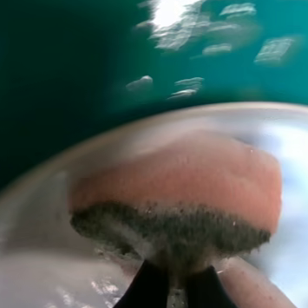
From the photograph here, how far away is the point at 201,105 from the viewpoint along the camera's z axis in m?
0.08

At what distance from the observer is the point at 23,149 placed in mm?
83

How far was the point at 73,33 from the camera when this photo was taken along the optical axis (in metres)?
0.07

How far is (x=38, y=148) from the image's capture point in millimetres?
83

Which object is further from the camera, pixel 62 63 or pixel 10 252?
pixel 10 252

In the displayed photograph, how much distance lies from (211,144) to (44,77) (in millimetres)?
51

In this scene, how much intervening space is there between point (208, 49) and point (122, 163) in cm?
4.2

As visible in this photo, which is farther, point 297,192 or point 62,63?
point 297,192

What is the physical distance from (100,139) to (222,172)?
39 mm

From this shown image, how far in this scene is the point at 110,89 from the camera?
0.08 meters

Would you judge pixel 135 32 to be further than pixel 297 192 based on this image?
No

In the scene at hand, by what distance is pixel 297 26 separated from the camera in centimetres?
7.9

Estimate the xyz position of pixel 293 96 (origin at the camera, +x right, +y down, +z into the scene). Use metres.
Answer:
(0.045, -0.018, 0.087)

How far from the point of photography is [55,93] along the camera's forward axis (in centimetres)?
7.7

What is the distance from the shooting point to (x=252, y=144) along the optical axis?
9.1cm

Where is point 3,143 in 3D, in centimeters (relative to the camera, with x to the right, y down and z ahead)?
(-4.2, -0.3, 8.1)
